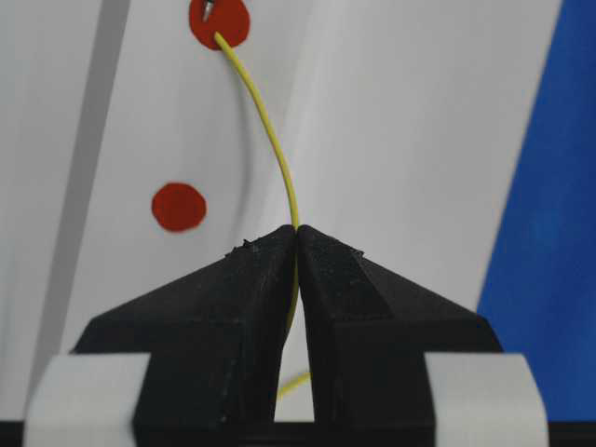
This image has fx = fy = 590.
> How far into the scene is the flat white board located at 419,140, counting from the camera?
8.1 in
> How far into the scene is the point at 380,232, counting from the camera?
8.1 in
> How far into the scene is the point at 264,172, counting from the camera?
7.2 in
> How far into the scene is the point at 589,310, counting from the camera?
8.8 in
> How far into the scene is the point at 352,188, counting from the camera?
8.1 in
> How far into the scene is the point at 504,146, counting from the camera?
8.2 in
